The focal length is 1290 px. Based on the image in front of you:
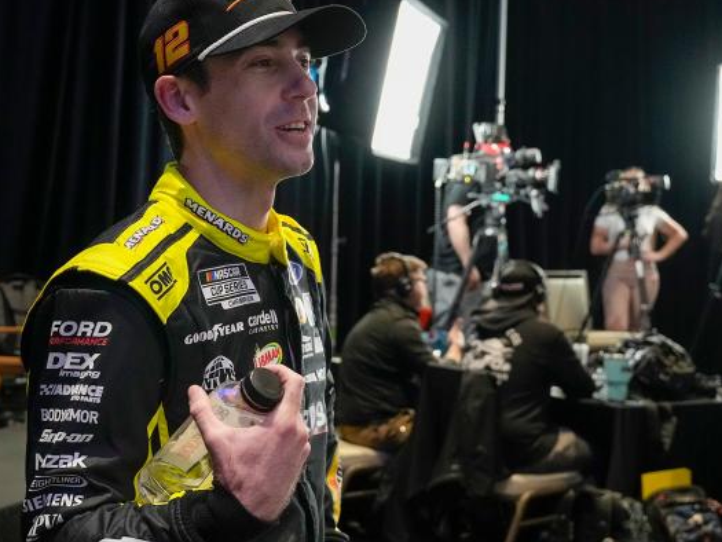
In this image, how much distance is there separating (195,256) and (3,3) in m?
5.88

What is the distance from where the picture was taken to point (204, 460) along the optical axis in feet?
3.60

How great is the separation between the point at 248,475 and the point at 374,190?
25.5 feet

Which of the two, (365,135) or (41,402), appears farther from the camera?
(365,135)

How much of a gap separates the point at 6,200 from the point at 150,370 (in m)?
6.00

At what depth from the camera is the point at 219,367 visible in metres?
1.22

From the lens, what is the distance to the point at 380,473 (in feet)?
16.6

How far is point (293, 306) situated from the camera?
52.7 inches

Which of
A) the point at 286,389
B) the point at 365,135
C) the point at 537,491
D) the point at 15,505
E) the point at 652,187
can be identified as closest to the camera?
the point at 286,389

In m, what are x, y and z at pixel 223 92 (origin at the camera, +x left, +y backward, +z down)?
(0.14, -1.28, -0.18)

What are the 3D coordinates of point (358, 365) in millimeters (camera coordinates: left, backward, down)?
(11, -5008, 366)

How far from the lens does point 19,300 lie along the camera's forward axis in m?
6.61

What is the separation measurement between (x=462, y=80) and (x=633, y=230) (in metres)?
2.56

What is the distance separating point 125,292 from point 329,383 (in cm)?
37

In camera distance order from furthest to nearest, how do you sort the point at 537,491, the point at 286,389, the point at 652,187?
the point at 652,187 > the point at 537,491 > the point at 286,389

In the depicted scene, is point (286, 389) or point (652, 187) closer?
point (286, 389)

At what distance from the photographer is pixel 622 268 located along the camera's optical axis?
24.9 feet

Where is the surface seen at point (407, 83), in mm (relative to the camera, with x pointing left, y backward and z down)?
(-221, -6179, -894)

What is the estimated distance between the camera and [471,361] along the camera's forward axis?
463cm

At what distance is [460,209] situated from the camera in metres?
6.33

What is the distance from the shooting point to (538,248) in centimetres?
981

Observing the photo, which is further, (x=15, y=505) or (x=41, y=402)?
(x=15, y=505)

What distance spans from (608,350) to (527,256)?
15.7ft
